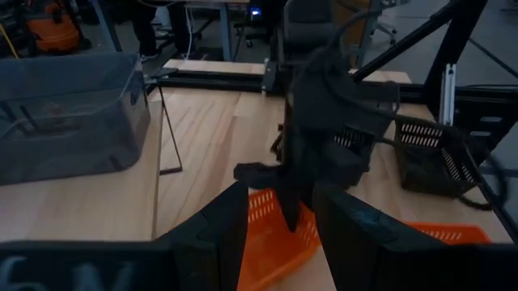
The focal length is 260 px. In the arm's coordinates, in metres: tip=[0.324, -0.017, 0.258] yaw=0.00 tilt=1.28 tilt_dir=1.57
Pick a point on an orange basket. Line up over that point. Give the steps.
Orange basket: pixel (271, 230)
Going straight down, the gripper lands: below the image
Error right in the image ≈ 0.007 m
Error up in the image ≈ 0.162 m
Image right, in the arm's axes = (cos(yaw), sin(yaw)) = (cos(0.00), sin(0.00)) = (1.000, 0.000)
Image up, in the arm's axes = (-sin(yaw), cos(yaw)) = (0.000, 1.000)
Move = error right × image right + error up × image up = 0.007 × (1.000, 0.000) + 0.162 × (0.000, 1.000) = (0.007, 0.162) m
Goal = tip + move = (0.324, -0.017) + (0.007, 0.162) = (0.331, 0.145) m
Length of the move = √(0.007² + 0.162²) = 0.162 m
Lined up before the move (within 0.02 m)? 0.162 ≥ 0.02, so no
